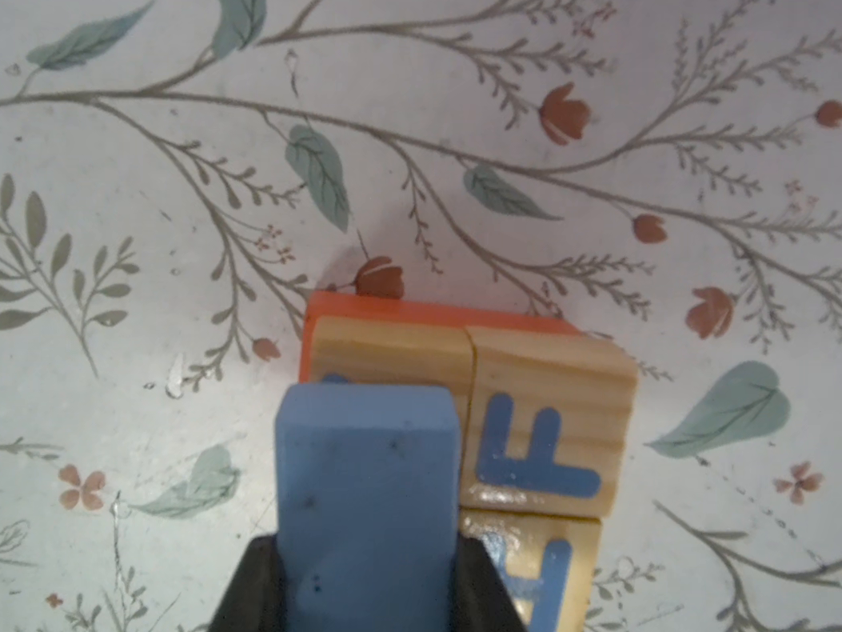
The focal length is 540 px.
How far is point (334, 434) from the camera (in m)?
0.082
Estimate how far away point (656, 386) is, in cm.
12.9
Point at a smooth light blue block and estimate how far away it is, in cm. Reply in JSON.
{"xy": [365, 442], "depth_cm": 8.2}
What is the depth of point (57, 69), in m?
0.115
